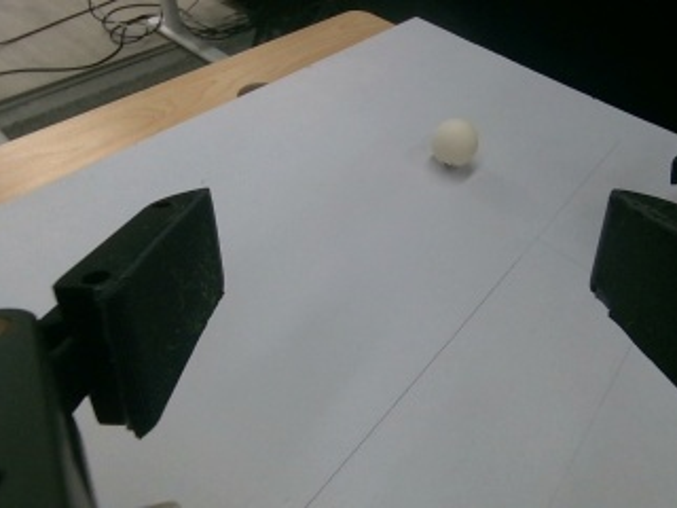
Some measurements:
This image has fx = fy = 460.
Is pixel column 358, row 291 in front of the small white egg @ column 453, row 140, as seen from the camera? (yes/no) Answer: yes
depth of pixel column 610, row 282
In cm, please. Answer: I'd say 9.3 centimetres.
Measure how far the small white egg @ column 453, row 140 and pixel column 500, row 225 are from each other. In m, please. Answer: Around 0.080 metres, point to point.
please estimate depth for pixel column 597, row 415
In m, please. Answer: That's 0.253 metres.
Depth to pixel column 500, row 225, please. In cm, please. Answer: Maybe 35.2 centimetres.
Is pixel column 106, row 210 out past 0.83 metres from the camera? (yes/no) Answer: no
